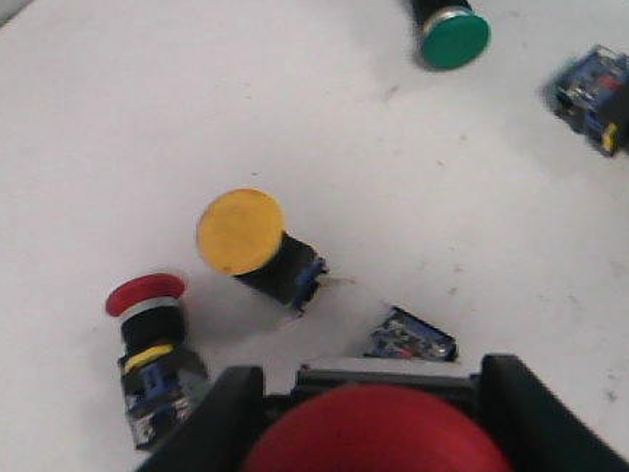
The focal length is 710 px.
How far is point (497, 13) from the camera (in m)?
0.406
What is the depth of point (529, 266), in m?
0.350
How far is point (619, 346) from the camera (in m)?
0.329
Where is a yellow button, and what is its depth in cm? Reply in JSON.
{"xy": [238, 234], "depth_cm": 27.4}
